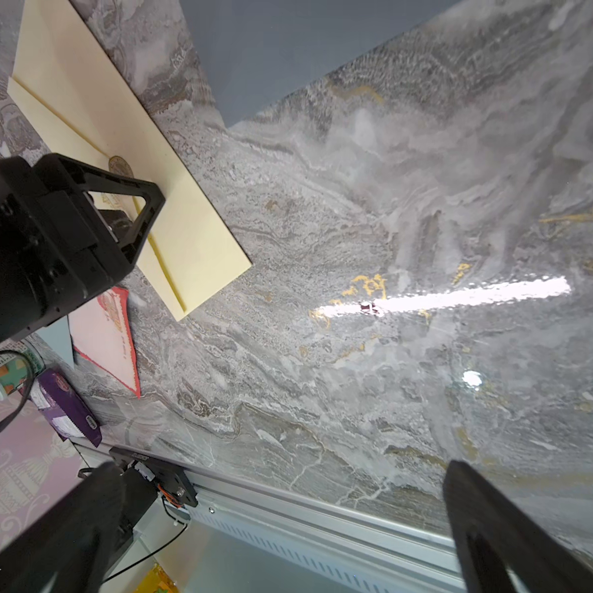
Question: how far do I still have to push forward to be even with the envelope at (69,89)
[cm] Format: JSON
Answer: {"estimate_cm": 21}

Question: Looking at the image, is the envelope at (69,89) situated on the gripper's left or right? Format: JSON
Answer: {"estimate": "left"}

